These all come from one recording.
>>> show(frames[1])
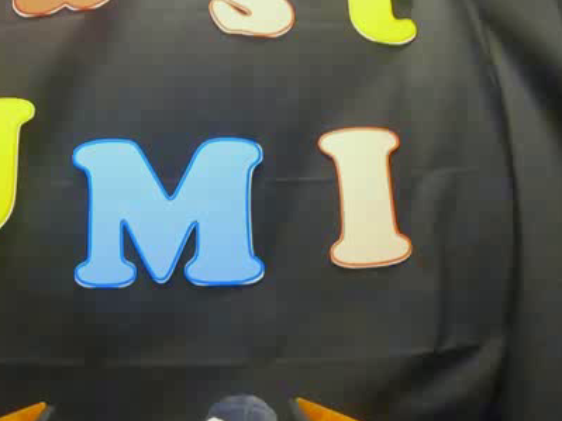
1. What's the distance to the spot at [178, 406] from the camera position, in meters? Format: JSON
{"result_m": 0.714}
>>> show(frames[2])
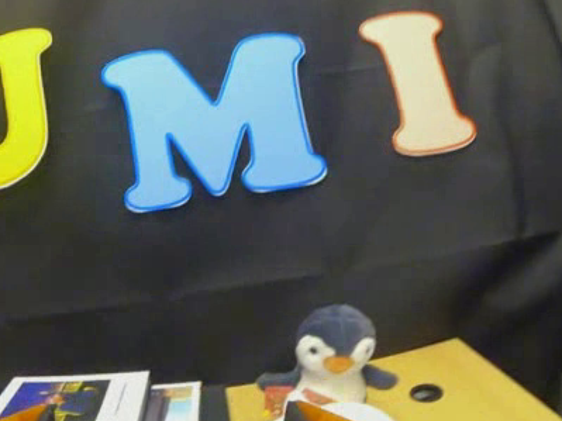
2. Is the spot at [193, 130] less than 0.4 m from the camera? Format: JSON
{"result": false}
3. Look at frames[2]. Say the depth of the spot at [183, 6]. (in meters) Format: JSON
{"result_m": 0.628}
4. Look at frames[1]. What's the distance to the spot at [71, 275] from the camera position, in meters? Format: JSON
{"result_m": 0.683}
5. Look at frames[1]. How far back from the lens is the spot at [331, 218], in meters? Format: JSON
{"result_m": 0.776}
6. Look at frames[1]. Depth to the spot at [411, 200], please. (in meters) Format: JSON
{"result_m": 0.790}
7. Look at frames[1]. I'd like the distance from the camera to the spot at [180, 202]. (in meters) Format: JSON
{"result_m": 0.723}
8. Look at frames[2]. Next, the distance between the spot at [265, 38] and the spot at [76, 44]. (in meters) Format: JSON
{"result_m": 0.295}
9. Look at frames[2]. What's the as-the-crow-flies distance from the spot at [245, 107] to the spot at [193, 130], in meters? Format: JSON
{"result_m": 0.089}
